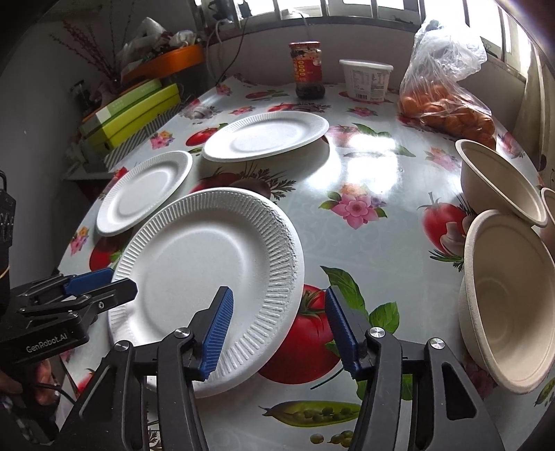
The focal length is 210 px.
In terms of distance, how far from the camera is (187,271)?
157 millimetres

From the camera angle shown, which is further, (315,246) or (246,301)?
(315,246)

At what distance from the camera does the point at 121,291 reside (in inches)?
5.09

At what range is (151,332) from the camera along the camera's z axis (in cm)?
12.9

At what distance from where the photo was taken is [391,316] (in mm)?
116

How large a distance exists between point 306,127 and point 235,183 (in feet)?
0.446

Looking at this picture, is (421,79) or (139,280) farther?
(421,79)

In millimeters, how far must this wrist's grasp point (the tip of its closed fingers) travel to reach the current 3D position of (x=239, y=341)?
38

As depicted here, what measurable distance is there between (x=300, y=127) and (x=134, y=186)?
0.274m

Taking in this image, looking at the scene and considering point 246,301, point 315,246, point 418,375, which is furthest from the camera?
point 315,246

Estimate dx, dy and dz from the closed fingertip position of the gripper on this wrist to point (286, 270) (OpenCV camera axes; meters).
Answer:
(0.005, -0.015, 0.000)

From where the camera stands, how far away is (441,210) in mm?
158

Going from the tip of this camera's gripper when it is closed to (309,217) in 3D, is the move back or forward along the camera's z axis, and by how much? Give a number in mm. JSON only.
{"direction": "forward", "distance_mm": 49}

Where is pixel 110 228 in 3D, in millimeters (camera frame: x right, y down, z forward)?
(-214, -10, 213)

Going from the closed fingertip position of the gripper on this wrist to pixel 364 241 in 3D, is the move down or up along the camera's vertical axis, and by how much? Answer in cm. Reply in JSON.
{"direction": "up", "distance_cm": 3.2}

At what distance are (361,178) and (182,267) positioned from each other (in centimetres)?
18.7

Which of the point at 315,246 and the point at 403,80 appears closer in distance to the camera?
the point at 315,246

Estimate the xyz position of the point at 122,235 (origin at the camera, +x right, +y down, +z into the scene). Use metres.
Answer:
(-0.190, 0.000, 0.213)

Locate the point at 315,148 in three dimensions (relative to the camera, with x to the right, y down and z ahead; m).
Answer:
(0.048, -0.109, 0.247)

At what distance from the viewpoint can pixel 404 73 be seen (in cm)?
37.9

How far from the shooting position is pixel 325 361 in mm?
108

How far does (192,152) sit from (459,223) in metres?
0.365

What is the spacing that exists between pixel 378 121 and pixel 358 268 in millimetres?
277

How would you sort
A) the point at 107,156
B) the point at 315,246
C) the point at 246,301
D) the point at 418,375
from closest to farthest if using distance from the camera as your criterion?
the point at 418,375
the point at 246,301
the point at 315,246
the point at 107,156

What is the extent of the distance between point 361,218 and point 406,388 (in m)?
0.134

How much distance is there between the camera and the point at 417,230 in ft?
0.495

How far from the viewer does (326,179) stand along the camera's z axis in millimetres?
206
